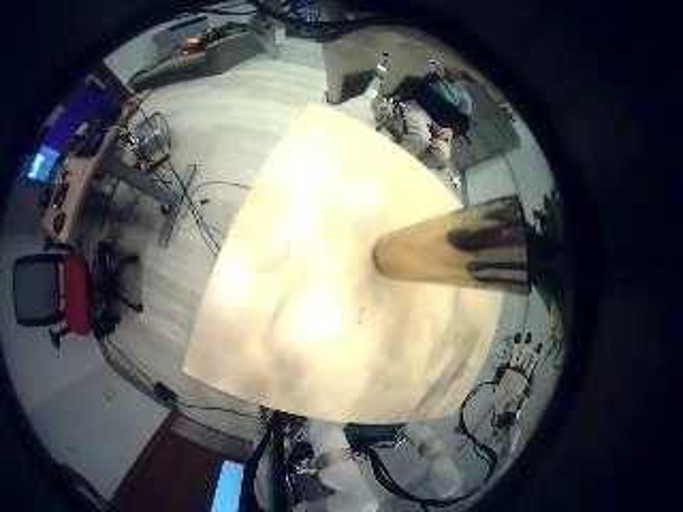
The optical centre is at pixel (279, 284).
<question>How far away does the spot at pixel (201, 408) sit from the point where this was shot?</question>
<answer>1066 millimeters</answer>
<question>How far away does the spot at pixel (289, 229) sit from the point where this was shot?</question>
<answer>294 millimeters</answer>
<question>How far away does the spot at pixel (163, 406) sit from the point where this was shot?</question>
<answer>1032 millimeters</answer>
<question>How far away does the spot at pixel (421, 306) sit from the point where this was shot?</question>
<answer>316 millimeters</answer>
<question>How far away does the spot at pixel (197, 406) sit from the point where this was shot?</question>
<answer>1065 millimeters</answer>
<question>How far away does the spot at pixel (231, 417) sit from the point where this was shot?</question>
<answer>1083 millimeters</answer>
